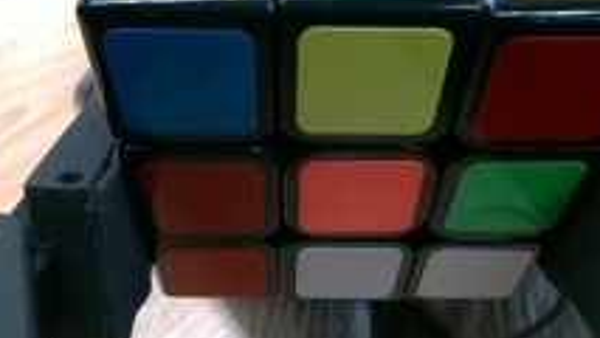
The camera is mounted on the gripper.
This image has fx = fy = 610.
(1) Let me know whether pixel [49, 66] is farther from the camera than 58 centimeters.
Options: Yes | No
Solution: No
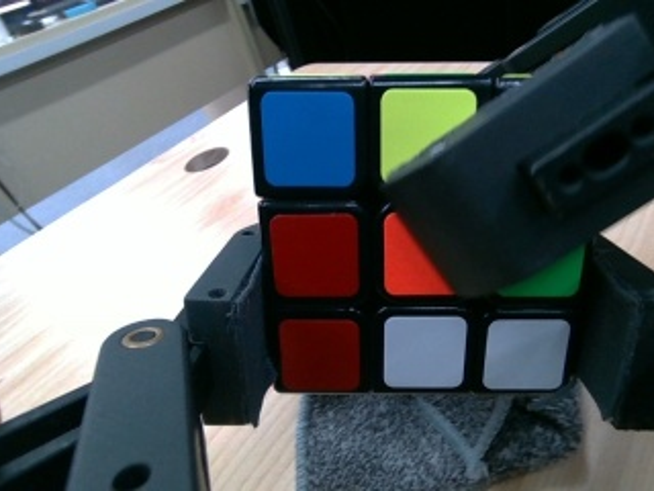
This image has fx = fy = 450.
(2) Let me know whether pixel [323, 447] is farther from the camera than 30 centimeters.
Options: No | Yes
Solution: No
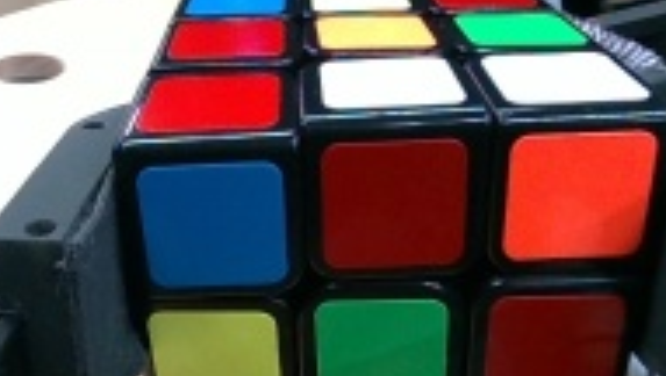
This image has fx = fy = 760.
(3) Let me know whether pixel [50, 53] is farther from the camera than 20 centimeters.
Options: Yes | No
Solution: Yes
